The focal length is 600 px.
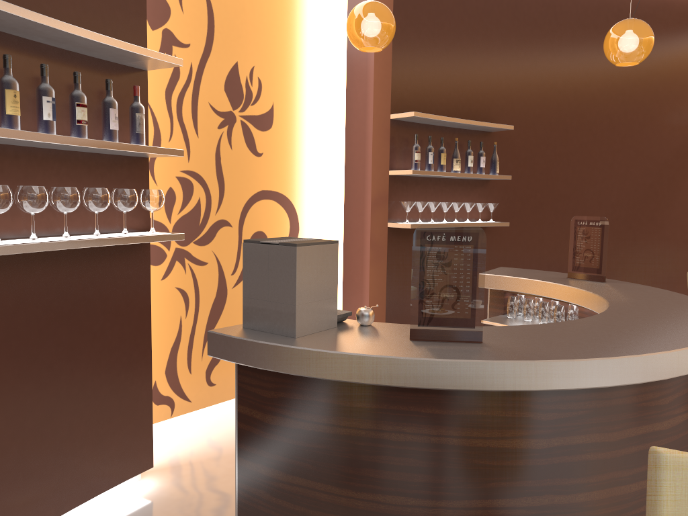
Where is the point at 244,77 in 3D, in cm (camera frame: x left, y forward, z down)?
(76, 457, -139)

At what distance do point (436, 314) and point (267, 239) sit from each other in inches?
27.5

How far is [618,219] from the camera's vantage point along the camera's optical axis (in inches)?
251

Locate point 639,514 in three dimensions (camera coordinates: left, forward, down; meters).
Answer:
(-1.06, 2.14, 0.92)

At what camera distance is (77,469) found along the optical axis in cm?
286

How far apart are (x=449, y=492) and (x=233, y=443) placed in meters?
2.23

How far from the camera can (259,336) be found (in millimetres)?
2146

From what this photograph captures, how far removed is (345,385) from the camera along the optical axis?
2.01 meters

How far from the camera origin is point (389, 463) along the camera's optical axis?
200 centimetres

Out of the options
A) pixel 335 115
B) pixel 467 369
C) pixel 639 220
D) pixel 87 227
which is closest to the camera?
pixel 467 369

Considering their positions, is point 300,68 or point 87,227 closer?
point 87,227

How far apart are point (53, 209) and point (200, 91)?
6.27ft

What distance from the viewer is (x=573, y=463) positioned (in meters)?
2.01

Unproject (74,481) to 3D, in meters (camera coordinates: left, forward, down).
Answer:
(1.29, 2.85, 1.07)

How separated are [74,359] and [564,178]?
16.3 ft

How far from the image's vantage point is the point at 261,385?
216 cm

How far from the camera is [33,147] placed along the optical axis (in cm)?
255

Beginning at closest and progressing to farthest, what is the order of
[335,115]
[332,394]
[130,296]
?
[332,394] < [130,296] < [335,115]

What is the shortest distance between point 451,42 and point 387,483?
4.17 m

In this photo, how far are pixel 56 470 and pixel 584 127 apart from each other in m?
5.56

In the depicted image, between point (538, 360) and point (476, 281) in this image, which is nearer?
point (538, 360)

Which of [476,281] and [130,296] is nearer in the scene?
[476,281]

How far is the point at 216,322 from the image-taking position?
14.9 feet
